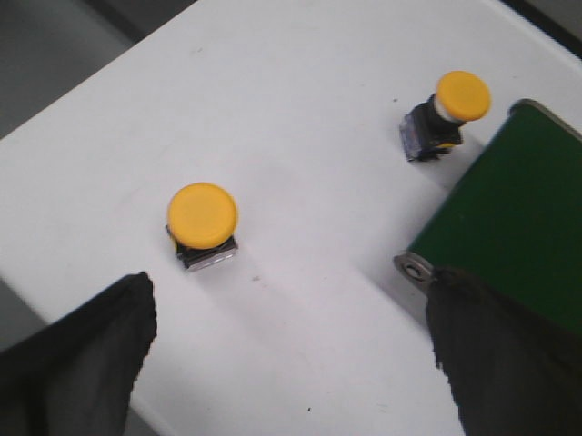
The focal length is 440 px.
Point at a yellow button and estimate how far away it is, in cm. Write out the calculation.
Pixel: (203, 215)
Edges: (167, 215), (236, 215)
Apparent size = 236 - 167 = 69 px
Actual size ≈ 3.7 cm
Distance = focal length * actual size / apparent size = 440 * 3.7 / 69 = 23.6 cm
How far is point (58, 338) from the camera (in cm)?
7.7
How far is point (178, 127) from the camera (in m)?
0.341
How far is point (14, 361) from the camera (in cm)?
6.8
